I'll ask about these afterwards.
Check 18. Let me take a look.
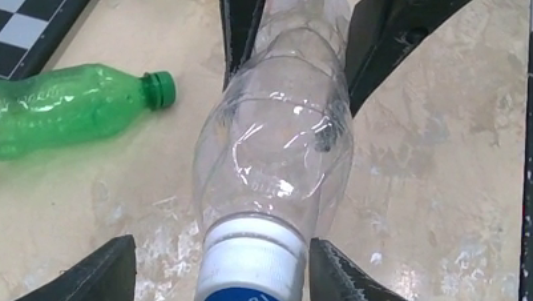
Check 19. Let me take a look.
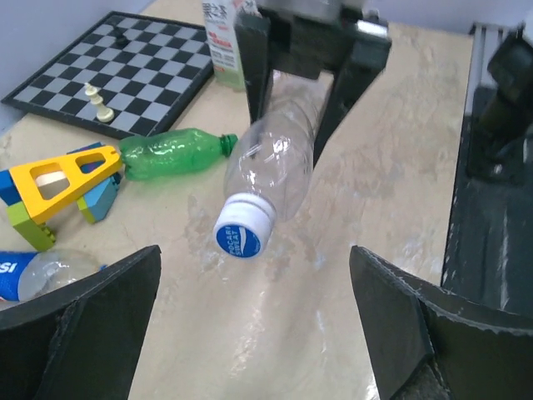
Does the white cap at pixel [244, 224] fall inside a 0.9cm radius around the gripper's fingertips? no
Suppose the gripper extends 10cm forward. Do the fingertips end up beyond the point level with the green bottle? no
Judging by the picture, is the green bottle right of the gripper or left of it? left
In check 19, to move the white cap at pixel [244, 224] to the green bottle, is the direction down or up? up
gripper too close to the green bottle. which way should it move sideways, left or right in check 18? right
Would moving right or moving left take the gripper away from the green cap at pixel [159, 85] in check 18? right
